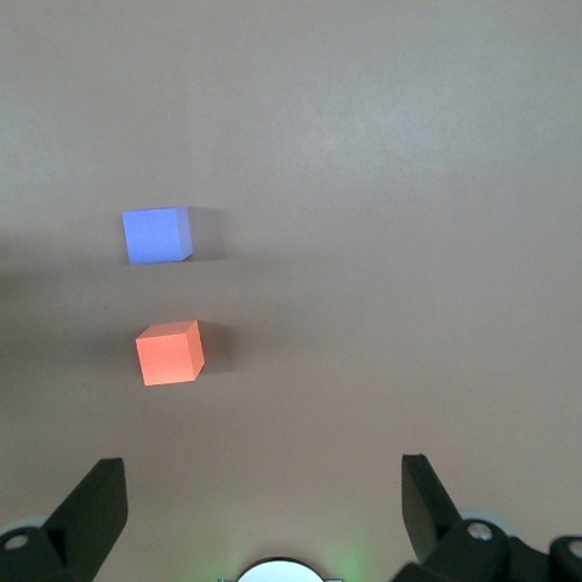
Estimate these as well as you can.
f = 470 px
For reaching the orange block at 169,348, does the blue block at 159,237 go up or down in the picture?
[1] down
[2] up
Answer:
[1] down
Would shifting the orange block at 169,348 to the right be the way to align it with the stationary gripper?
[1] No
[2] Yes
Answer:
[2] Yes
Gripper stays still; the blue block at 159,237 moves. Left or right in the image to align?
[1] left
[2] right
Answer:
[2] right
